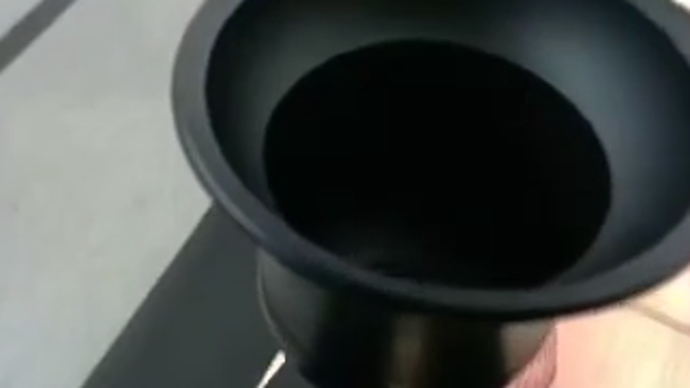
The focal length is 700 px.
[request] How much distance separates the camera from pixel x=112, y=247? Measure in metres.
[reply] about 1.378 metres
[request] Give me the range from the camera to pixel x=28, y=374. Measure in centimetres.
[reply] about 121.2 centimetres
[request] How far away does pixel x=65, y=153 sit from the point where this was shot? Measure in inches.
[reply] about 59.5 inches
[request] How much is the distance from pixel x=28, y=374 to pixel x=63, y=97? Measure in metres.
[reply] about 0.685 metres
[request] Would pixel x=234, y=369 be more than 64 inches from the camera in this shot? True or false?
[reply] false
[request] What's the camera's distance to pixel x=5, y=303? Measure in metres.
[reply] about 1.289 metres
